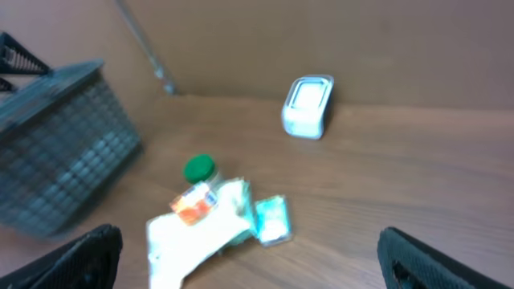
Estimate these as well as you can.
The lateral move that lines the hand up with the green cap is 10.9 centimetres to the left.
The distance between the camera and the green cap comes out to 52.0 centimetres.
